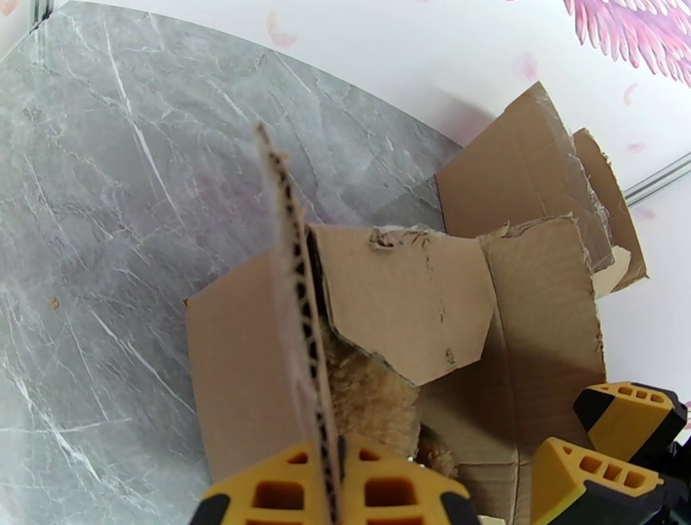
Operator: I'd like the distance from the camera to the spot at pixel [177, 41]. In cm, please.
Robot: 36.3 centimetres
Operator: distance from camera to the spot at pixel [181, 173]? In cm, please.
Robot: 31.7 centimetres
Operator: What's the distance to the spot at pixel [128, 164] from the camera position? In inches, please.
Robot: 11.4 inches
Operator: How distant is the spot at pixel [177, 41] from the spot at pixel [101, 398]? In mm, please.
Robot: 421 millimetres
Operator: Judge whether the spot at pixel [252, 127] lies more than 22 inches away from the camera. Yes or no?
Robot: no
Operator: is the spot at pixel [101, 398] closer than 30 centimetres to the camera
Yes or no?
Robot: yes
